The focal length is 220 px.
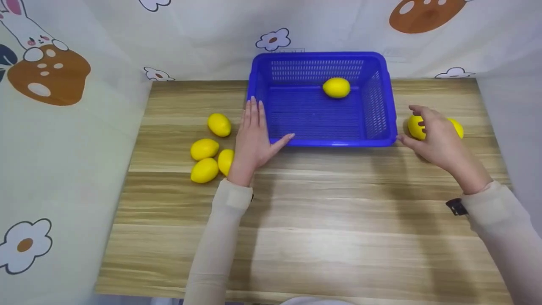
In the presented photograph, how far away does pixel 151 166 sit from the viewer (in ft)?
2.030

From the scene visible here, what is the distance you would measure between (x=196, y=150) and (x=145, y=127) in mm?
212

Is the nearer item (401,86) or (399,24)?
(399,24)

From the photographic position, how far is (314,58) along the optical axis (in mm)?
602

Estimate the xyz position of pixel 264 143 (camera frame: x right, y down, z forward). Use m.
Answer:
(-0.023, -0.015, 0.483)

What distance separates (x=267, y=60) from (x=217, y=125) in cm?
22.7

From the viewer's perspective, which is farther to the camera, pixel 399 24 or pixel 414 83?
pixel 414 83

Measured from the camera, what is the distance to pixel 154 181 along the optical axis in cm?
60.1

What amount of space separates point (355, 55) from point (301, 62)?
143 millimetres

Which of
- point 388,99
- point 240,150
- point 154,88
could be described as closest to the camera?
point 240,150

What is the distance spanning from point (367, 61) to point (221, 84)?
1.427ft

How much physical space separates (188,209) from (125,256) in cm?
18.0

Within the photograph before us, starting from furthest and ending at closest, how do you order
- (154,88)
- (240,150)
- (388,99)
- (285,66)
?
(154,88)
(285,66)
(388,99)
(240,150)

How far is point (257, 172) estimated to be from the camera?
599 mm

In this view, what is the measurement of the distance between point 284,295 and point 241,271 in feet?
0.360

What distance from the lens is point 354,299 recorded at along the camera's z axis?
47.0 cm

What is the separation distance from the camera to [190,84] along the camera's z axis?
71.0 centimetres

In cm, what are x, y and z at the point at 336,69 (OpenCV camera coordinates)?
(17.6, -23.1, 62.5)

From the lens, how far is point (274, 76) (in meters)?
0.651

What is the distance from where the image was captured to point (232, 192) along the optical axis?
1.395ft

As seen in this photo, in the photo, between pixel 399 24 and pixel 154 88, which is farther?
pixel 154 88

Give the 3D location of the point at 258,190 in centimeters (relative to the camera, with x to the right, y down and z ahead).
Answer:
(-4.3, 10.2, 57.9)

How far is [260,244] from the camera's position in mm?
530
